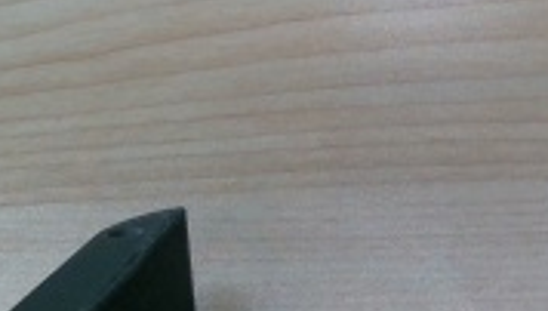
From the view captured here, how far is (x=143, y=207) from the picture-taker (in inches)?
4.79

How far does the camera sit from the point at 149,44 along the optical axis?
5.59 inches

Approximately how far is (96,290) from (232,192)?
0.163 ft

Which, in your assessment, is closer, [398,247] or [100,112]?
[398,247]

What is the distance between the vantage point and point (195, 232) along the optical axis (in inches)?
4.62

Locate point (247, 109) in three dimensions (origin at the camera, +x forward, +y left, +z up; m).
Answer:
(0.130, 0.004, 0.009)

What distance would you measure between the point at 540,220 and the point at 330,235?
0.036 m

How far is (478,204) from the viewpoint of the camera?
0.111 meters

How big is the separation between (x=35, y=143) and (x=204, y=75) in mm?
33

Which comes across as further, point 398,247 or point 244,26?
point 244,26

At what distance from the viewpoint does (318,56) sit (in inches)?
5.28

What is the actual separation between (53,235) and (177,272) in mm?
43

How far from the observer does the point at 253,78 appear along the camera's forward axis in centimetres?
13.4

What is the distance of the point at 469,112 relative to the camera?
121 millimetres

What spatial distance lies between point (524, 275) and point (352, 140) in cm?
3.9

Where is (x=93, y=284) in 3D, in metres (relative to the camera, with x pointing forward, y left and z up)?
(0.074, 0.018, -0.014)

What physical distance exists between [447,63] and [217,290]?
0.201 ft

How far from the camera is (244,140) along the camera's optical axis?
0.126 meters

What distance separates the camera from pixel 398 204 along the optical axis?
0.373ft

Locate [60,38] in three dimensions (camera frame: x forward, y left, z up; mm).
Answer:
(146, 42, 23)
